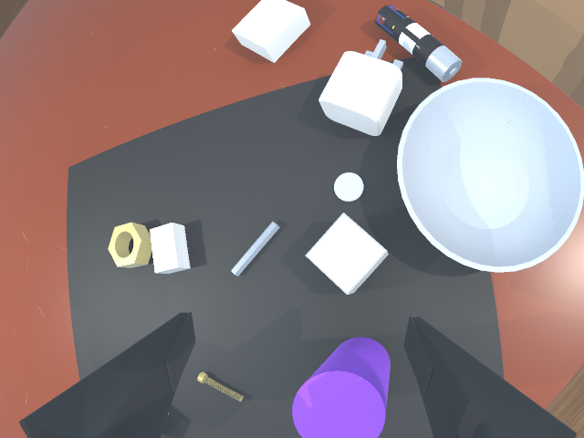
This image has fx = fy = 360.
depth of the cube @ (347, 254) 8 in.
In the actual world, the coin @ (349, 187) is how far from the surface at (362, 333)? 4 in.
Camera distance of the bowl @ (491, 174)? 8 in.
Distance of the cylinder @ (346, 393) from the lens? 5 in.
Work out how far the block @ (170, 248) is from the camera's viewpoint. 10 in.
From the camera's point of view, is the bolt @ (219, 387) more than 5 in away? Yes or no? Yes.
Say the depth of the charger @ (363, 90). 8 in.
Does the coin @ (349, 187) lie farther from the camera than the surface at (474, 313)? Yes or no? Yes.
